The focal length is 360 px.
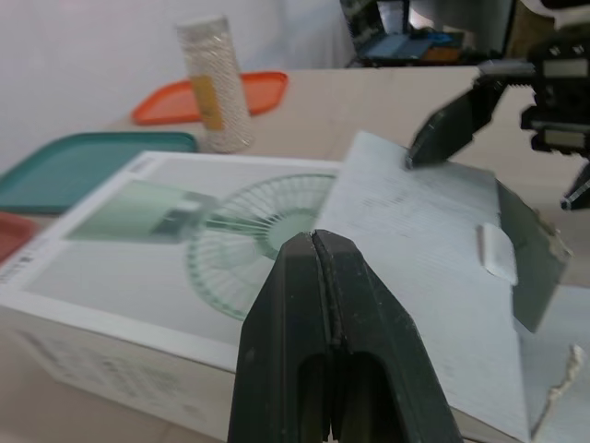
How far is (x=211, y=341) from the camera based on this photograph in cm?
14.0

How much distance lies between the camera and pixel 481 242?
16.0cm

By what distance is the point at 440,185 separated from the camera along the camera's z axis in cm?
19.2

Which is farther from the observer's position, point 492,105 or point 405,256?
point 492,105

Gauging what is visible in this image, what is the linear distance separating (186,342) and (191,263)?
0.148 feet

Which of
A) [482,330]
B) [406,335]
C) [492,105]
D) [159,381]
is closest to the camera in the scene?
[406,335]

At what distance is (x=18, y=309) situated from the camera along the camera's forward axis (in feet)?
0.542

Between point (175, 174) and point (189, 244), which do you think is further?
point (175, 174)

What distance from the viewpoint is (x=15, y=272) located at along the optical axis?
0.185 metres

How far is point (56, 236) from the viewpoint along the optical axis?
0.673 feet

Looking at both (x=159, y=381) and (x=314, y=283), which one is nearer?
(x=314, y=283)

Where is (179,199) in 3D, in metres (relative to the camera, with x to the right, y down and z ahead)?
(-0.072, -0.012, 0.221)

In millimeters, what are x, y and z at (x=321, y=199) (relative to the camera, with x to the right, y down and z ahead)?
(14, -11, 205)

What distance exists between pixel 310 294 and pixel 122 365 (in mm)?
142

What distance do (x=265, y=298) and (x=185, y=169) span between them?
199mm

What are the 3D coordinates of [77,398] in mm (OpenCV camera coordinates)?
(-132, 108, 216)

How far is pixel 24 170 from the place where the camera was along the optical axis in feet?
1.539

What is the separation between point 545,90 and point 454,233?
99 mm

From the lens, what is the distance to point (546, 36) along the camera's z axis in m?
0.185

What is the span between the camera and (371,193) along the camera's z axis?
0.592 ft

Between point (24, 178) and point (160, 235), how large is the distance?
0.386 metres

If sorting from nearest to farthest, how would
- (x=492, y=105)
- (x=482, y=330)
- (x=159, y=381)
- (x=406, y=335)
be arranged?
(x=406, y=335), (x=482, y=330), (x=159, y=381), (x=492, y=105)

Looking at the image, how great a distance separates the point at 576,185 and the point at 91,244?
25.2 cm
